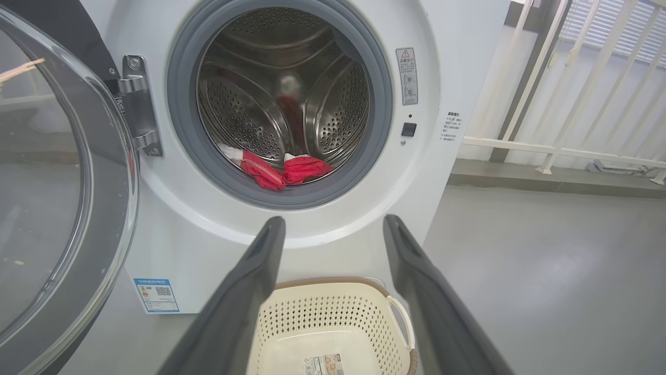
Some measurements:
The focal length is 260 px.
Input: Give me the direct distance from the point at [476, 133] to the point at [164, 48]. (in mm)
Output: That's roughly 1501 mm.
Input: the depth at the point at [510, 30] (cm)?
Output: 114.6 cm from the camera.
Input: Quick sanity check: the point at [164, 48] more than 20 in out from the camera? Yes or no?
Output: no
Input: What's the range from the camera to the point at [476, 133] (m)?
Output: 1.409 m, roughly.
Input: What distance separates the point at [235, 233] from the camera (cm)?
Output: Its depth is about 46.0 cm.
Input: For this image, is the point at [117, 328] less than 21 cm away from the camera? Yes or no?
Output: no
